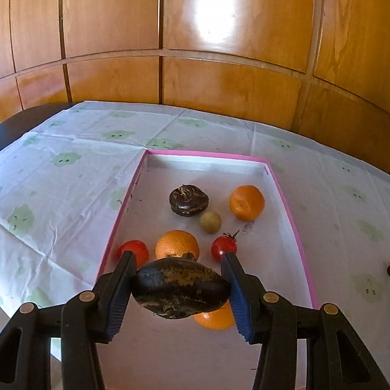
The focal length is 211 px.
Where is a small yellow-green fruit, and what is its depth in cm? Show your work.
Position in the image: (210, 223)
Endpoints: (199, 222), (221, 222)
Size in pixels = 221 - 199 = 22 px
Actual size ≈ 2.4 cm
Distance from the camera = focal length * actual size / size in pixels = 211 * 2.4 / 22 = 23.0 cm
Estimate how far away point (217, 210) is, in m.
0.258
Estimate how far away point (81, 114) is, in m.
0.519
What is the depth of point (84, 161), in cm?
34.0
